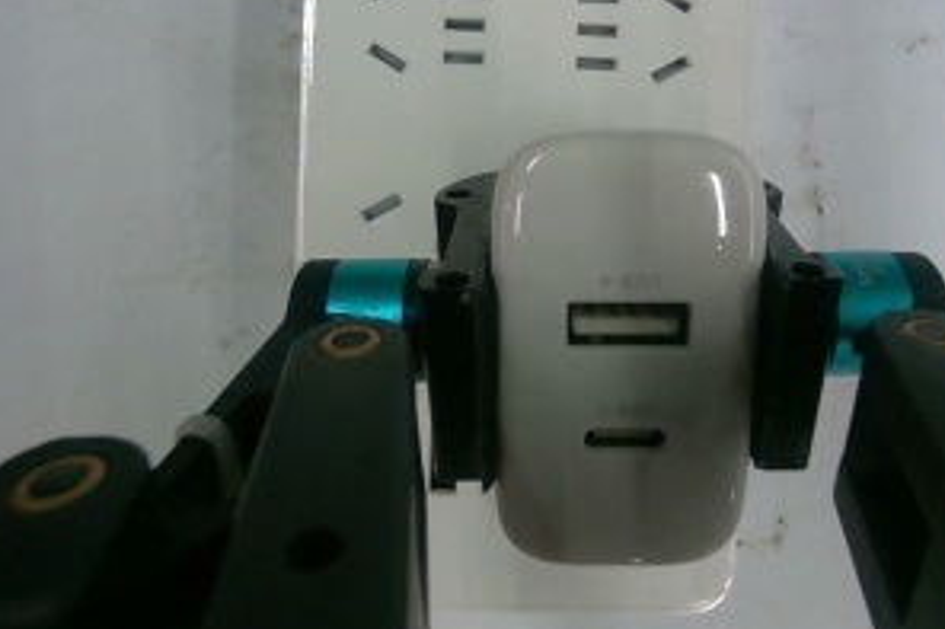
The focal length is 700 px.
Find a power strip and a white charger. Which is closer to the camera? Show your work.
Power strip: pixel (528, 11), depth ≈ 13.1 cm
White charger: pixel (627, 215), depth ≈ 8.9 cm
Comparison: 8.9 < 13.1
Closer to the camera: white charger
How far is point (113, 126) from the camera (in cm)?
15.8
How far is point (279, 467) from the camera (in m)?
0.057
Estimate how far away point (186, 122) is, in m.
0.159
